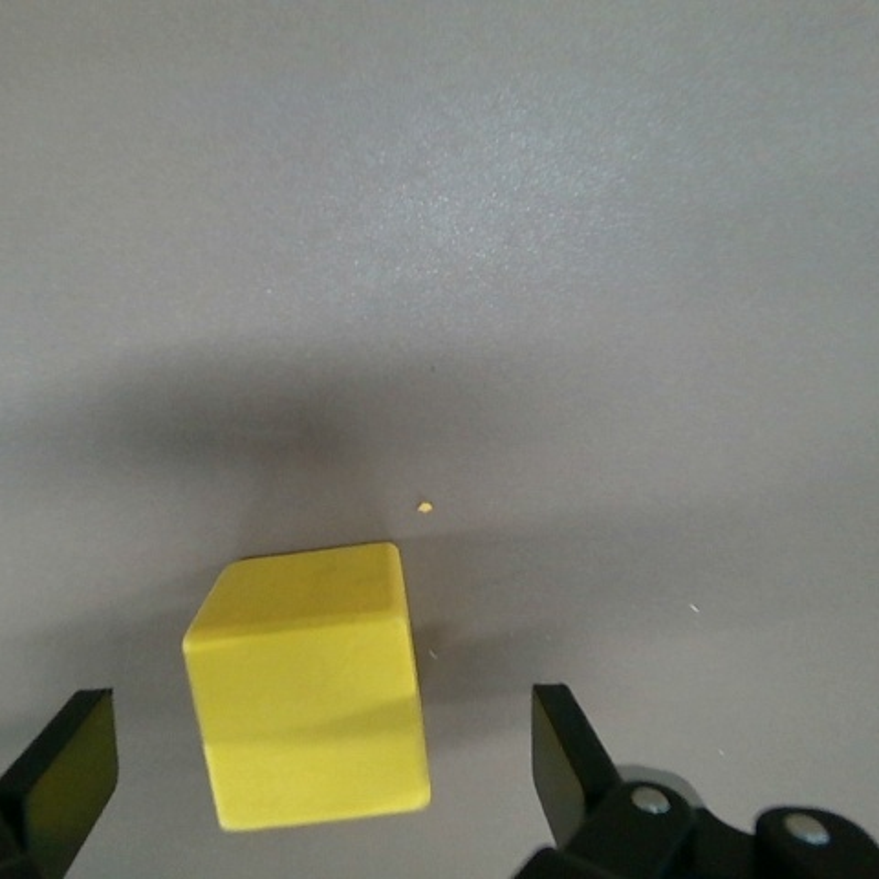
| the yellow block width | 0.05 m |
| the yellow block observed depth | 0.16 m |
